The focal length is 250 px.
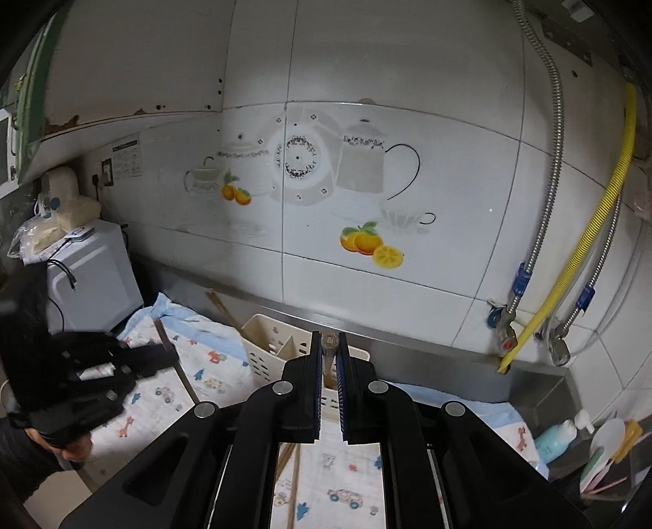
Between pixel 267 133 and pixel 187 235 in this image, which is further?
pixel 187 235

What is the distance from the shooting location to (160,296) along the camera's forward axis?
1.906ft

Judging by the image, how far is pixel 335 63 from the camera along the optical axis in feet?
0.819

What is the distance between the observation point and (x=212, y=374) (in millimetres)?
444

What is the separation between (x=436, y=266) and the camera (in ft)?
1.149

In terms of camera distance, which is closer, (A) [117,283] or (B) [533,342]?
(B) [533,342]

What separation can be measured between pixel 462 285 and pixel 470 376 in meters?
0.194

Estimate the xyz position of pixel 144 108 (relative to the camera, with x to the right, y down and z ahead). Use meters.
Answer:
(-0.226, -0.210, 0.197)

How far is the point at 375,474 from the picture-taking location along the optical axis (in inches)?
11.87

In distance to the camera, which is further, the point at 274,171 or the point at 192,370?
the point at 192,370

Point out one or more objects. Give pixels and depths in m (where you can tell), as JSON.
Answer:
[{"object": "cartoon-print cloth", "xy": [192, 366], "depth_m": 0.450}, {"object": "cream holder", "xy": [265, 350]}]

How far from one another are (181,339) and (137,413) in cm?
21.6

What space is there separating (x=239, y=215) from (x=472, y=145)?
0.387m

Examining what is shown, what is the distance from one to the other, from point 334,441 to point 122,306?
60.7cm

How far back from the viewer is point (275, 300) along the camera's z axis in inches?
19.41

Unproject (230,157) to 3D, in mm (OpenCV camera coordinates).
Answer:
(-160, -202, 370)

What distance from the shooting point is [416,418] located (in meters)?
0.061

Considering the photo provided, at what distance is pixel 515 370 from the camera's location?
1.168 feet
